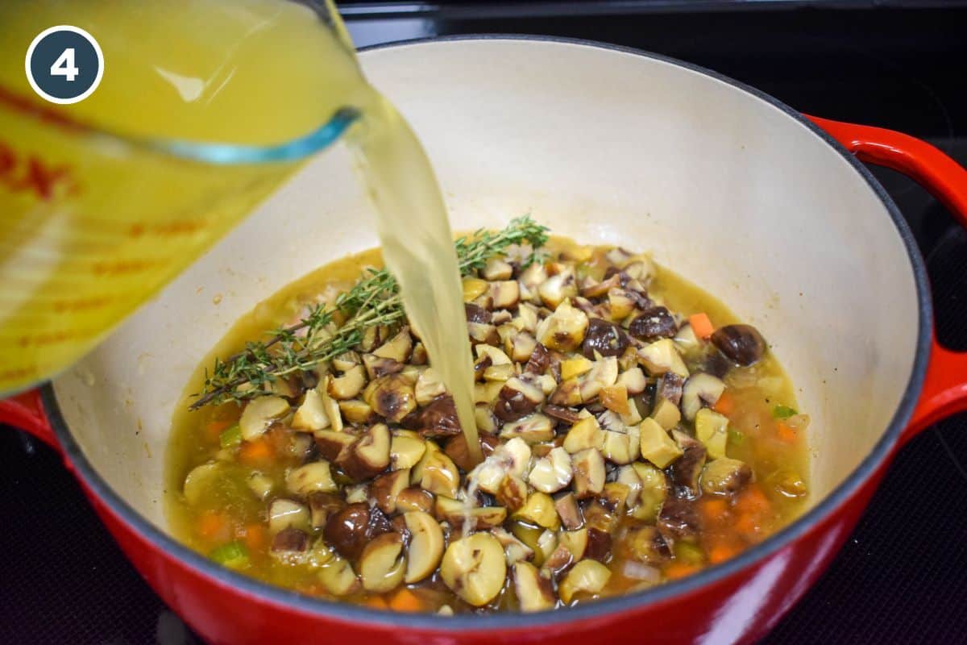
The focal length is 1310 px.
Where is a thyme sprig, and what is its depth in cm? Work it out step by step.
Position in the image: (356, 318)
Opposite edges: (190, 407), (538, 224)
Apparent size = √((538 - 190)² + (407 - 224)²) = 393 px
Real size ≈ 14.1 cm
Distance from the camera = focal length × real size / apparent size = 1310 × 14.1 / 393 = 47.0 cm
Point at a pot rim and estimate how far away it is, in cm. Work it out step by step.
Position in the image: (582, 609)
Opposite edges: (197, 568), (927, 311)
Apparent size = √((927 - 197)² + (568 - 311)²) = 774 px
Real size ≈ 19.2 cm
Distance from the camera = focal length × real size / apparent size = 1310 × 19.2 / 774 = 32.5 cm
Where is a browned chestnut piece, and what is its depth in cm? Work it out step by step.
Position in the image: (354, 529)
Opposite edges: (325, 542), (385, 515)
Apparent size = √((385 - 325)² + (542 - 515)²) = 66 px
Real size ≈ 2.0 cm
Distance from the camera = focal length × real size / apparent size = 1310 × 2.0 / 66 = 39.7 cm
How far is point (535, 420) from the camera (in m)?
0.44
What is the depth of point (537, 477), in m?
0.42
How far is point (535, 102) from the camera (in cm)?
50.8
